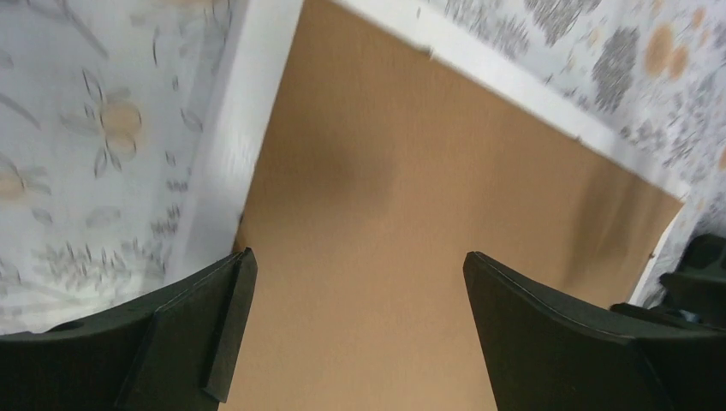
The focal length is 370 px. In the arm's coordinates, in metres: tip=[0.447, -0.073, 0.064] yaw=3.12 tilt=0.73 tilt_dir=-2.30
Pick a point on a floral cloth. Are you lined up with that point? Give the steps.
Floral cloth: at (86, 128)
Going straight down, the gripper lands at: (316, 221)
Offset right in the image: about -0.086 m
Offset up in the image: about 0.050 m
Image right, in the arm's axes = (cos(yaw), sin(yaw)) = (cos(3.12), sin(3.12)) = (-1.000, 0.022)
Image up, in the arm's axes = (-sin(yaw), cos(yaw)) = (-0.022, -1.000)
Move = offset right * image right + offset up * image up = -0.086 * (-1.000, 0.022) + 0.050 * (-0.022, -1.000) = (0.085, -0.052) m
Target = tip + move = (0.447, -0.073) + (0.085, -0.052) = (0.532, -0.125) m
Distance to move = sqrt(0.085^2 + (-0.052)^2) = 0.100 m
Lined up (within 0.02 m)? 0.100 >= 0.02, so no
